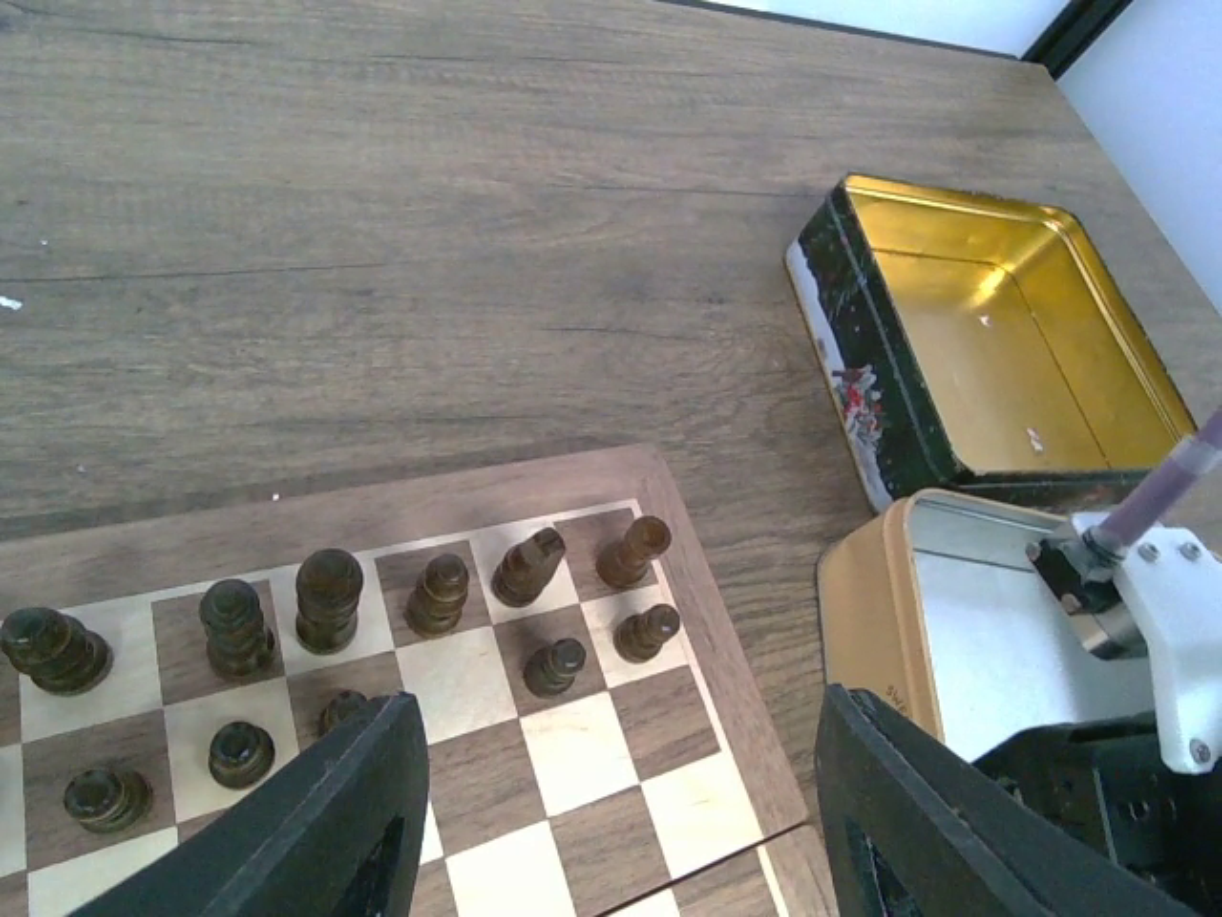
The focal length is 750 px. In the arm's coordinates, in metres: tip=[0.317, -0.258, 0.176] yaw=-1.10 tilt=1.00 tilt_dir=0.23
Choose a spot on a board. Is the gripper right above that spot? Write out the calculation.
Board: pixel (579, 801)
Going straight down, the gripper lands at: (452, 825)
Offset right in the image ≈ 0.036 m
Offset up in the image ≈ 0.007 m
Image right, in the arm's axes = (cos(yaw), sin(yaw)) = (cos(-1.10), sin(-1.10)) = (0.454, -0.891)
Image up, in the arm's axes = (-sin(yaw), cos(yaw)) = (0.891, 0.454)
Move = offset right * image right + offset up * image up = 0.036 * (0.454, -0.891) + 0.007 * (0.891, 0.454) = (0.023, -0.029) m
Goal = tip + move = (0.317, -0.258) + (0.023, -0.029) = (0.340, -0.287) m
Distance to move = sqrt(0.023^2 + (-0.029)^2) = 0.037 m
Lined up (within 0.02 m)? 0.037 >= 0.02, so no
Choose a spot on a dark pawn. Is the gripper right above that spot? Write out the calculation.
Dark pawn: pixel (48, 644)
Going straight down, the gripper lands at: (452, 825)
Offset right in the image ≈ -0.100 m
Offset up in the image ≈ 0.032 m
Image right, in the arm's axes = (cos(yaw), sin(yaw)) = (cos(-1.10), sin(-1.10)) = (0.454, -0.891)
Image up, in the arm's axes = (-sin(yaw), cos(yaw)) = (0.891, 0.454)
Move = offset right * image right + offset up * image up = -0.100 * (0.454, -0.891) + 0.032 * (0.891, 0.454) = (-0.017, 0.104) m
Goal = tip + move = (0.317, -0.258) + (-0.017, 0.104) = (0.300, -0.154) m
Distance to move = sqrt((-0.017)^2 + 0.104^2) = 0.105 m
Lined up (within 0.02 m)? 0.105 >= 0.02, so no
